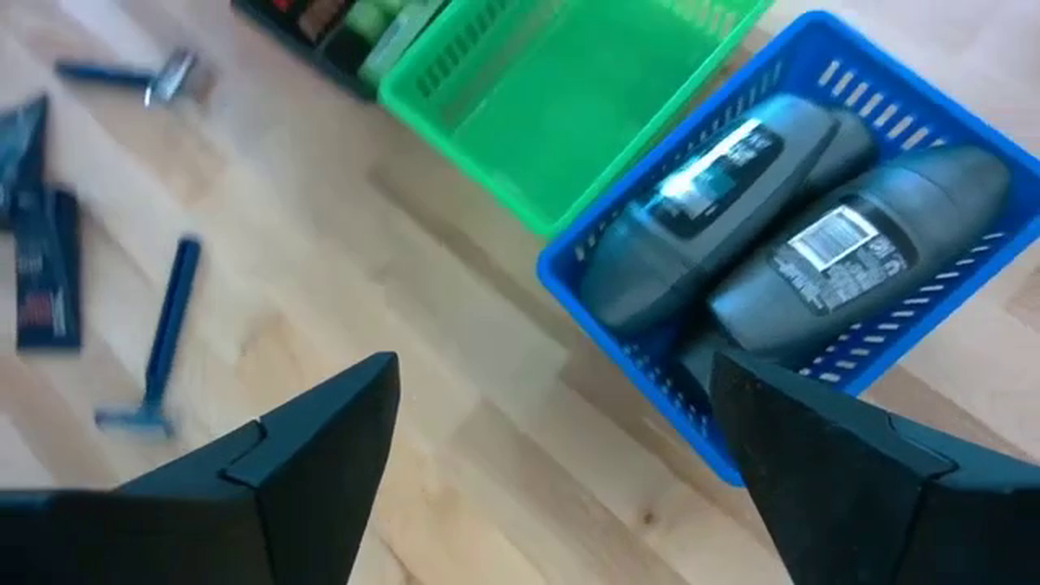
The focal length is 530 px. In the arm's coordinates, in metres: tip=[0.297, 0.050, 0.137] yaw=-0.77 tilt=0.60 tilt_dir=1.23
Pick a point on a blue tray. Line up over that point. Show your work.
Blue tray: pixel (649, 387)
Going straight down, the gripper lands at: (628, 387)
Gap right in the picture ≈ 0.013 m
Gap up in the picture ≈ 0.000 m
Picture right, in the arm's axes = (cos(yaw), sin(yaw)) = (cos(-0.77), sin(-0.77)) = (0.718, -0.696)
Picture up, in the arm's axes = (-sin(yaw), cos(yaw)) = (0.696, 0.718)
Move = gap right · picture right + gap up · picture up = 0.013 · (0.718, -0.696) + 0.000 · (0.696, 0.718) = (0.009, -0.009) m
Goal = tip + move = (0.297, 0.050) + (0.009, -0.009) = (0.306, 0.041) m
Length of the move = √(0.009² + (-0.009)²) = 0.013 m
Already lined up (within 0.02 m)? 0.013 < 0.02, so yes
